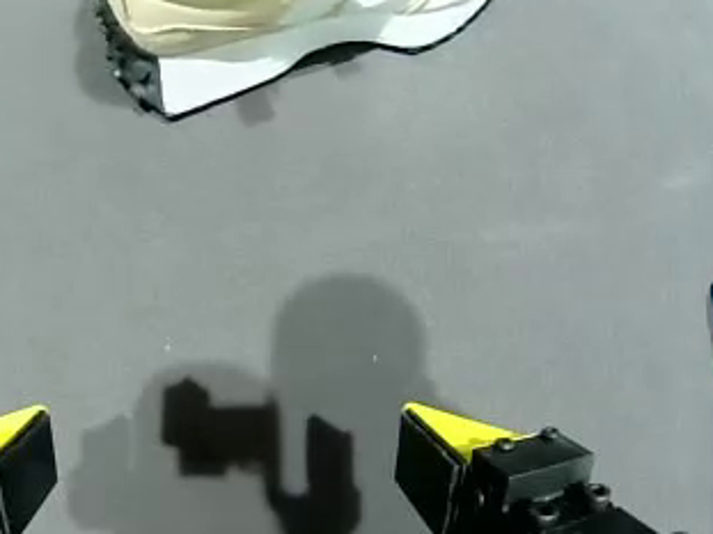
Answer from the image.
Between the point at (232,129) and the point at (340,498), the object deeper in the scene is the point at (232,129).
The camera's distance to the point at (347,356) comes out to 23.3 centimetres.
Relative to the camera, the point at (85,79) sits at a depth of 24.2 centimetres.
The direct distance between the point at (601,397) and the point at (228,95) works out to 27.7 centimetres.
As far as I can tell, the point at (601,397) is 25.3 centimetres from the camera.
